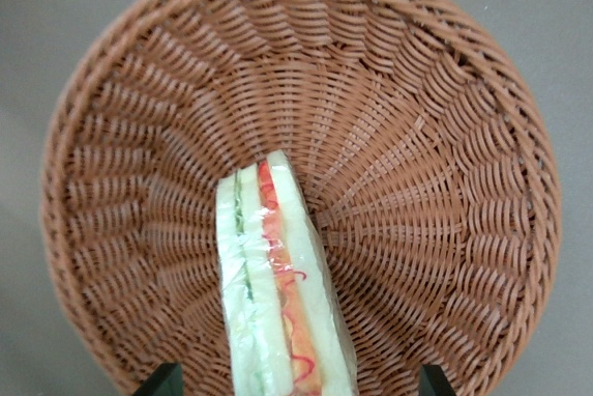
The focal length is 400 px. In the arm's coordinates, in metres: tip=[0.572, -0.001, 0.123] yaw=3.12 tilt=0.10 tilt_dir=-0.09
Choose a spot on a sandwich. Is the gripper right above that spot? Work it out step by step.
Sandwich: pixel (278, 314)
Going straight down, the gripper lands at: (307, 360)
Offset right in the image ≈ -0.015 m
Offset up in the image ≈ 0.016 m
Image right, in the arm's axes = (cos(yaw), sin(yaw)) = (cos(3.12), sin(3.12)) = (-1.000, 0.022)
Image up, in the arm's axes = (-sin(yaw), cos(yaw)) = (-0.022, -1.000)
Move = offset right · image right + offset up · image up = -0.015 · (-1.000, 0.022) + 0.016 · (-0.022, -1.000) = (0.015, -0.016) m
Target = tip + move = (0.572, -0.001) + (0.015, -0.016) = (0.587, -0.017) m
Distance to move = √(0.015² + (-0.016)²) = 0.022 m
Lined up (within 0.02 m)? 0.022 ≥ 0.02, so no
